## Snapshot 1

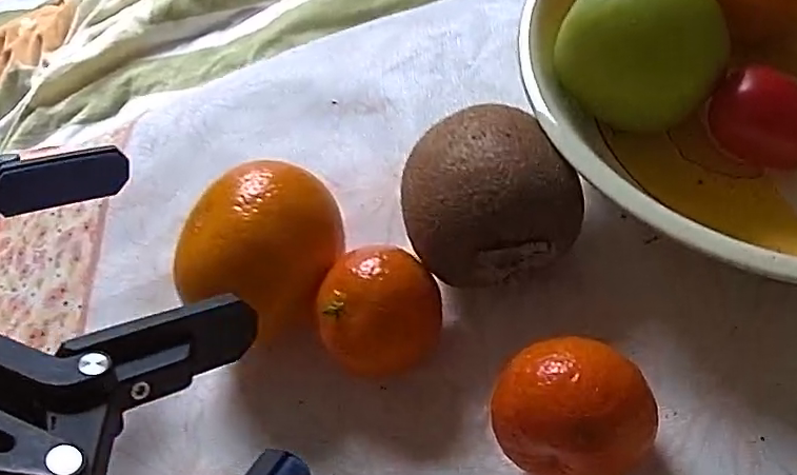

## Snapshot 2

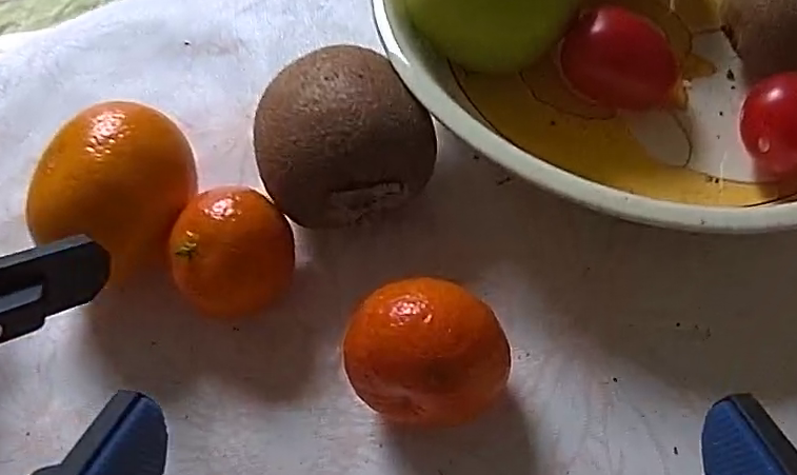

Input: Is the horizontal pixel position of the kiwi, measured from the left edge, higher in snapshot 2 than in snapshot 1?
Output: No.
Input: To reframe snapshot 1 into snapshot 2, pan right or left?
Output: Right.
